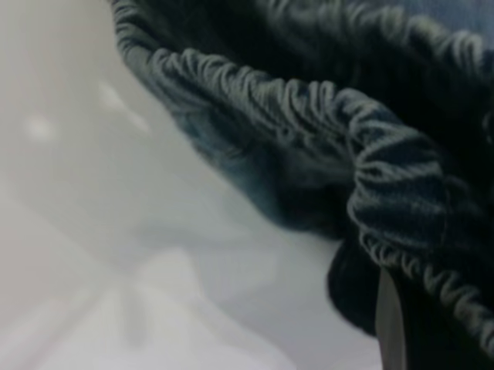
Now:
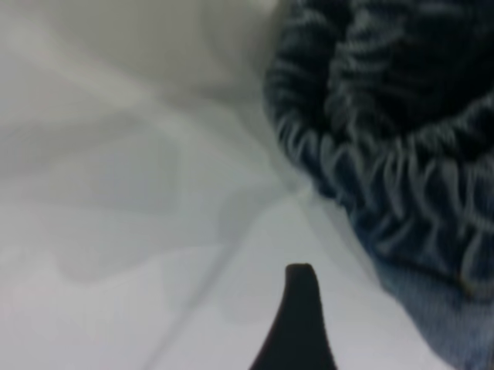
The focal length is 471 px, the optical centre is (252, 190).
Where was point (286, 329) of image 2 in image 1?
on the gripper
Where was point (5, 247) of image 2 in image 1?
out of view
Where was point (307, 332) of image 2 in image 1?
on the gripper
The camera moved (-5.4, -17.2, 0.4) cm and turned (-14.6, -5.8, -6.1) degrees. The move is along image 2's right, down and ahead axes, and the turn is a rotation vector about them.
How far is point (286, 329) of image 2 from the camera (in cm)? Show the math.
Same point in image 1: it moves with the camera, so can't triangulate
Estimated depth ≈ 9.3 cm
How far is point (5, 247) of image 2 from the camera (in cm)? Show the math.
Same point in image 1: out of view, so can't triangulate
Estimated depth ≈ 14.6 cm
